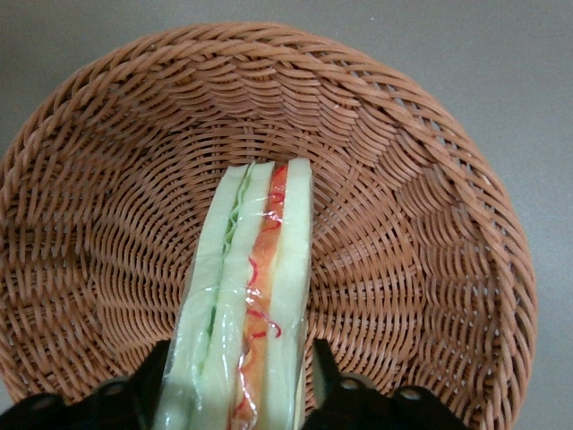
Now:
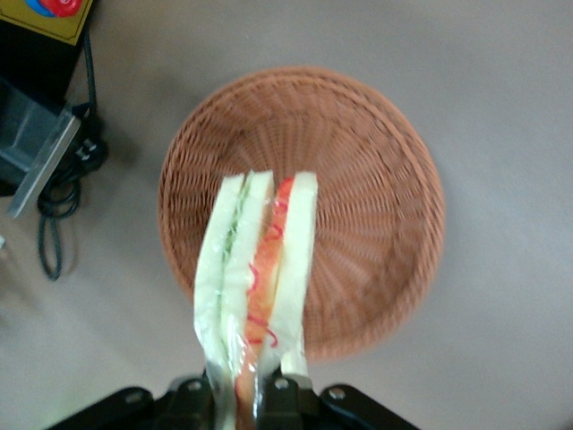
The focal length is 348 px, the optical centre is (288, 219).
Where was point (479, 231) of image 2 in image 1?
[555, 320]
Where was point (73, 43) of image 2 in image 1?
out of view
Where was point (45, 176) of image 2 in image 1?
out of view
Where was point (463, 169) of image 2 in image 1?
[531, 219]
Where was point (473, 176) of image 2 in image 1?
[547, 230]
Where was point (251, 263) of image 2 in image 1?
moved
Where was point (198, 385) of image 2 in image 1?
on the gripper
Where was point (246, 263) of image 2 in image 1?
moved
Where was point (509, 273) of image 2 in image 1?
out of view
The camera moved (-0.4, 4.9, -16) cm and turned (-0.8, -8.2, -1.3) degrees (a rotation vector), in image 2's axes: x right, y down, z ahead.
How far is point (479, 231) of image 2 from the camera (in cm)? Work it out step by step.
In image 1: (555, 320)
Lens distortion: small
With the camera's turn undone = (555, 320) rotated by (0.8, 8.2, 1.3) degrees = (640, 335)
Shift in x = 640 - 479 = 161 px
Pixels from centre = 640 - 288 = 352 px
Depth = (focal length * move right - pixels from centre * move ahead) / shift = (348 * (-0.4) - 352 * (-16)) / 161 = (-139.2 - (-5632)) / 161 = 5492.8 / 161 = 34.1 cm
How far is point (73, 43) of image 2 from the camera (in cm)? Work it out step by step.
In image 1: out of view, so can't triangulate
Estimated depth: about 41.2 cm
